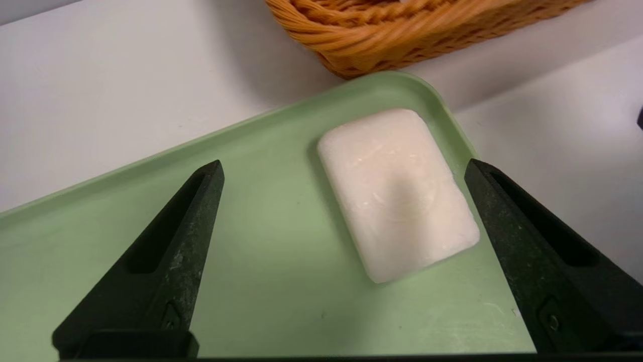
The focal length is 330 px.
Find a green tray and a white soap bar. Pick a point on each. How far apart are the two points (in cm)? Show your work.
Green tray: at (261, 281), depth ≈ 18.1 cm
White soap bar: at (397, 193), depth ≈ 16.6 cm
Difference in the image plane ≈ 8.8 cm
Depth difference = 18.1 - 16.6 = 1.5 cm
Straight-line distance = √(difference in the image plane² + depth difference²) = √(8.8² + 1.5²) = 8.9 cm
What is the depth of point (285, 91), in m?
0.223
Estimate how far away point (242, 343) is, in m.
0.171
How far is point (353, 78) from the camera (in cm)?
21.9
